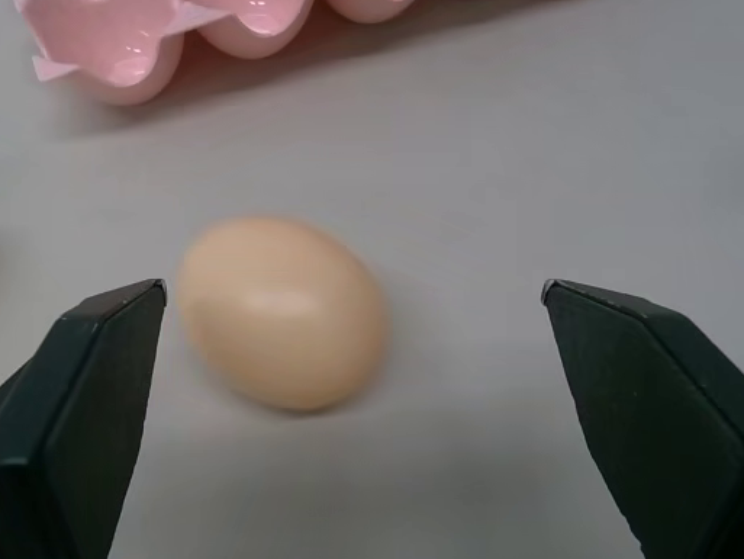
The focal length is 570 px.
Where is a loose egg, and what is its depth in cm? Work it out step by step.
Location: (284, 309)
Edge pixels: (177, 287), (387, 340)
Size in pixels = sqrt((387 - 177)^2 + (340 - 287)^2) = 217 px
True size: about 4.9 cm
Distance = focal length * true size / size in pixels = 570 * 4.9 / 217 = 12.9 cm
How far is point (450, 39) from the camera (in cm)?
21.4
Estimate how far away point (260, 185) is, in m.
0.17
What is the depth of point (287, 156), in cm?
18.2
